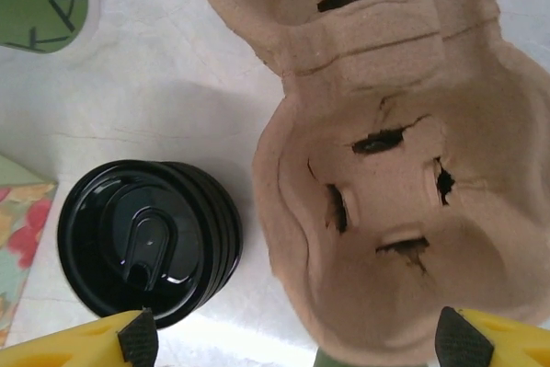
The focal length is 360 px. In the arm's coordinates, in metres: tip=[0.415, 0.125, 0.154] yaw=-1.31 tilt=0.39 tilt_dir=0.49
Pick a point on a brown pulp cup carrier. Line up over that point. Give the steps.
Brown pulp cup carrier: at (395, 154)
Where the gripper would land: (303, 292)
Gap right in the picture ≈ 0.038 m
Gap up in the picture ≈ 0.046 m
Picture right, in the arm's axes = (cos(yaw), sin(yaw)) = (cos(-1.31), sin(-1.31)) = (0.258, -0.966)
Picture up, in the arm's axes = (-sin(yaw), cos(yaw)) = (0.966, 0.258)
Move = gap right · picture right + gap up · picture up = 0.038 · (0.258, -0.966) + 0.046 · (0.966, 0.258) = (0.054, -0.025) m
Goal = tip + move = (0.415, 0.125) + (0.054, -0.025) = (0.469, 0.100) m
Distance to move = √(0.054² + (-0.025)²) = 0.060 m
Lined up already (within 0.02 m)? 0.060 ≥ 0.02, so no
